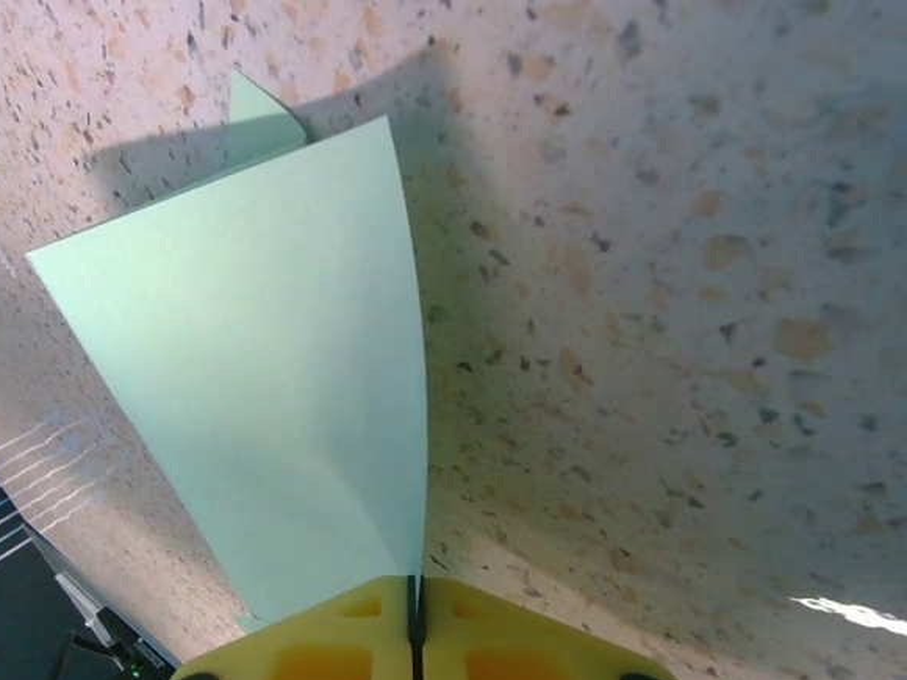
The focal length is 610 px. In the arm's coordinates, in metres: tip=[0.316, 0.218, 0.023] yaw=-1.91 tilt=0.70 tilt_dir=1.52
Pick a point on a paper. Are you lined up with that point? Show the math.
Paper: at (268, 407)
Where the gripper would land if it went straight down: (479, 540)
Gap right in the image ~ -0.039 m
Gap up in the image ~ 0.015 m
Image right, in the arm's axes = (cos(yaw), sin(yaw)) = (cos(-1.91), sin(-1.91)) = (-0.333, -0.943)
Image up, in the arm's axes = (-sin(yaw), cos(yaw)) = (0.943, -0.333)
Move = gap right * image right + gap up * image up = -0.039 * (-0.333, -0.943) + 0.015 * (0.943, -0.333) = (0.027, 0.032) m
Target = tip + move = (0.316, 0.218) + (0.027, 0.032) = (0.343, 0.250) m
Length of the move = sqrt(0.027**2 + 0.032**2) = 0.042 m
Lined up (within 0.02 m)? 0.042 >= 0.02, so no
